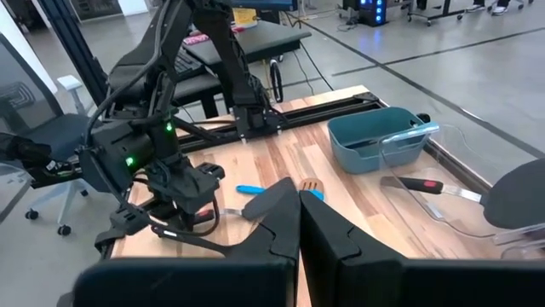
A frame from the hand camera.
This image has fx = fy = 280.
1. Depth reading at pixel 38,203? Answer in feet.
About 6.5 ft.
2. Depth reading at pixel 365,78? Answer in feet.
About 10.1 ft.
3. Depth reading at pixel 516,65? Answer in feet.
About 9.3 ft.
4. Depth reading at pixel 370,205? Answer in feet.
About 1.8 ft.
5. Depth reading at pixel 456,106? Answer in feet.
About 7.8 ft.
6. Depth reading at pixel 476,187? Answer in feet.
About 1.8 ft.
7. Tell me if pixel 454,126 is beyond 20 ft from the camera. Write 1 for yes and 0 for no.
0
